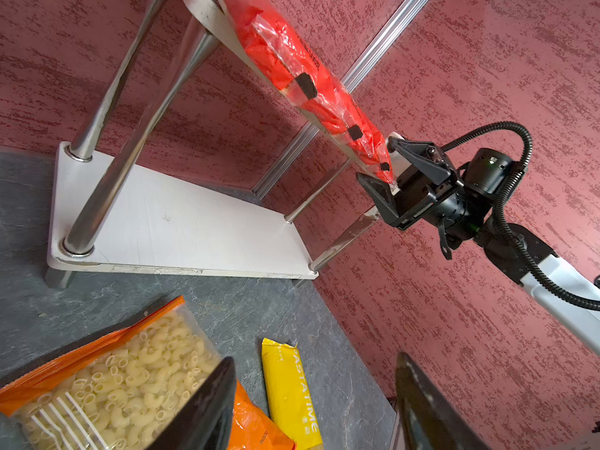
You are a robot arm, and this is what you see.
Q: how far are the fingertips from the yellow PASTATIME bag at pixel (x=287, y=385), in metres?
0.389 metres.

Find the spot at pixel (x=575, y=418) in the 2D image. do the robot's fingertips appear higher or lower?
Higher.

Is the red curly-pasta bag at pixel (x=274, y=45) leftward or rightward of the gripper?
Left.

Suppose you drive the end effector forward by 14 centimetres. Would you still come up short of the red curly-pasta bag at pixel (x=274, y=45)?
No.

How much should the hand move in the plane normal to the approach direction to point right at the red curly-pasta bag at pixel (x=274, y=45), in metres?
Left: 0.022 metres / up: 0.108 metres.

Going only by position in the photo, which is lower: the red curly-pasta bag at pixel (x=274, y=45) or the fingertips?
The fingertips.

